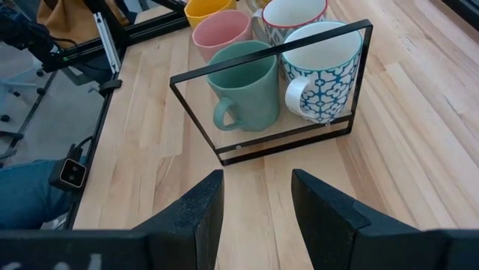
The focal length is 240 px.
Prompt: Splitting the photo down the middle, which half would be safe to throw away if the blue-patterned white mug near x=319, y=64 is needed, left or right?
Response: left

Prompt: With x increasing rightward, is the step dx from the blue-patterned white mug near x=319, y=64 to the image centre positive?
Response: no

